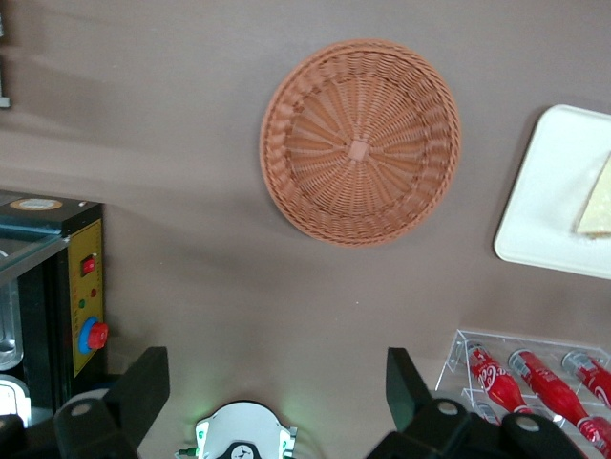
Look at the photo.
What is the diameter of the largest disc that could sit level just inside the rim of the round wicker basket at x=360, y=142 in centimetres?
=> 28 centimetres.
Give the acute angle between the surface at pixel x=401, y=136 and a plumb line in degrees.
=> 89°.
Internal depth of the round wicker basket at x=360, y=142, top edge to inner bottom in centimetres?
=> 4 centimetres.
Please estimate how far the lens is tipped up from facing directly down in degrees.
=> 17°.
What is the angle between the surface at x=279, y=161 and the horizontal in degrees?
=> 50°.
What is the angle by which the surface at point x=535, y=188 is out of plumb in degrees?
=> 89°.
